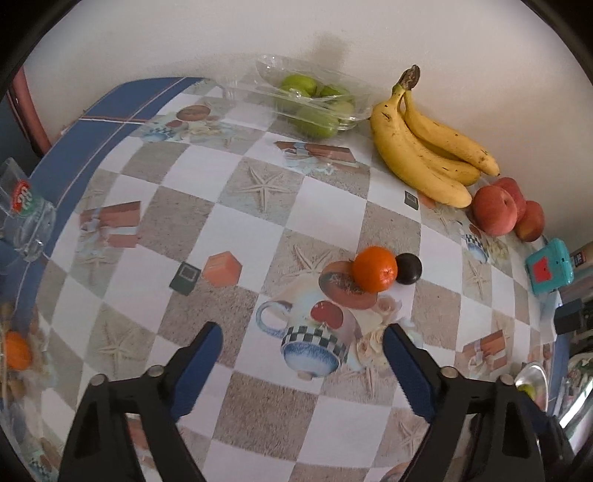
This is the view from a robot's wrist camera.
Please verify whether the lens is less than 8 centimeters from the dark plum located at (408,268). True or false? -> False.
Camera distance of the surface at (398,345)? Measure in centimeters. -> 9.0 centimeters.
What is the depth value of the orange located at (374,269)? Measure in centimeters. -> 16.3 centimeters.
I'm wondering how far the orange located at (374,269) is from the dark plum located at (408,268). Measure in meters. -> 0.040 meters.
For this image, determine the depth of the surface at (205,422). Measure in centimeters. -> 12.8 centimeters.
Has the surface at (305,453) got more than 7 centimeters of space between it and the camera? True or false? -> True.
